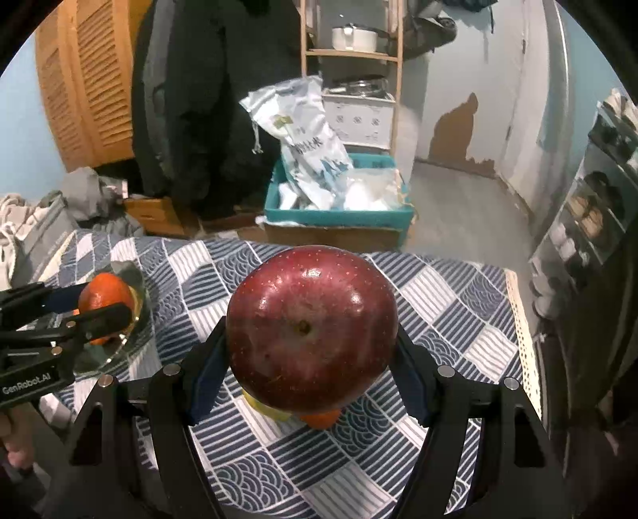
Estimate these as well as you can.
Checking: how far is the surface at (x=172, y=289) from the surface at (x=434, y=207), in meters?
Answer: 1.238 m
What's the camera depth reading for the surface at (x=345, y=342), in meters?
Answer: 0.085 m
Of the surface at (x=288, y=51) and the surface at (x=434, y=207), which is a longer way from the camera?
Answer: The surface at (x=434, y=207)
Is it the case that the surface at (x=172, y=289) lies farther from the camera than the surface at (x=340, y=255)? Write 1 for yes and 0 for no.
Answer: 1
Does the camera see the surface at (x=282, y=393) from a shorter distance than the surface at (x=229, y=442)? Write 1 for yes and 0 for no.
Answer: 1
